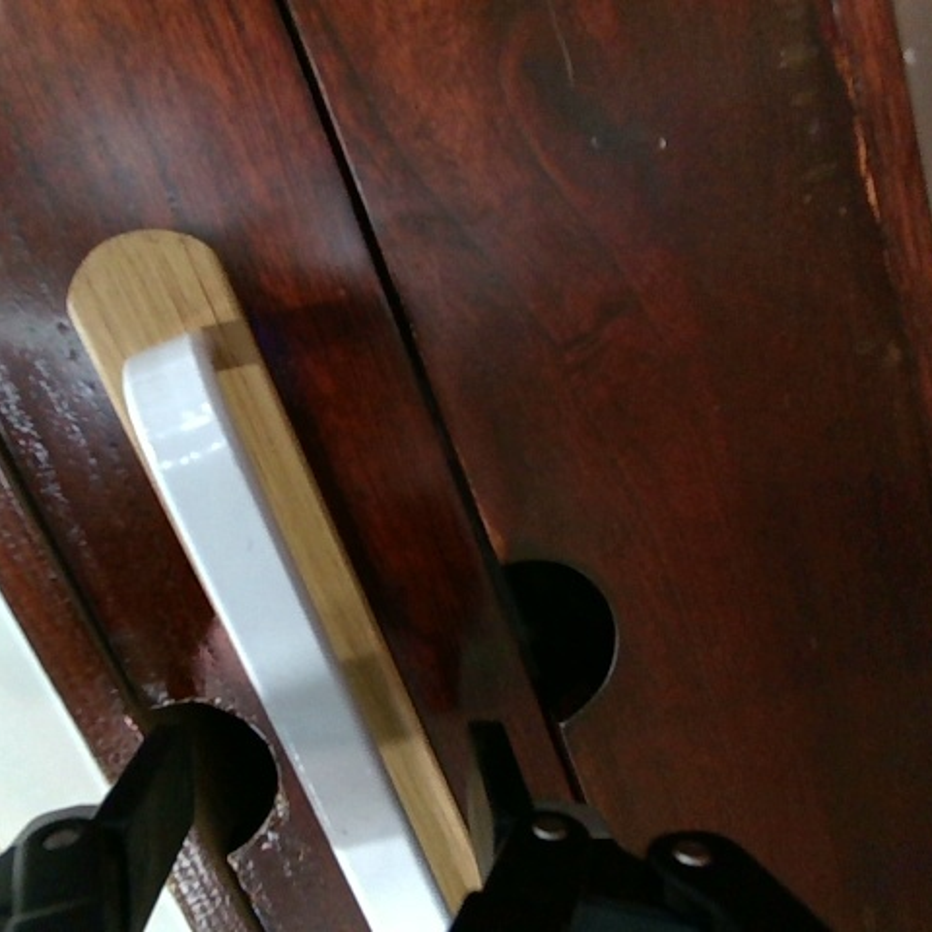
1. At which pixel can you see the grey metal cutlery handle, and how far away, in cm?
No grey metal cutlery handle in view, so I can't say.
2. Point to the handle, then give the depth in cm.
(263, 602), 12.3 cm
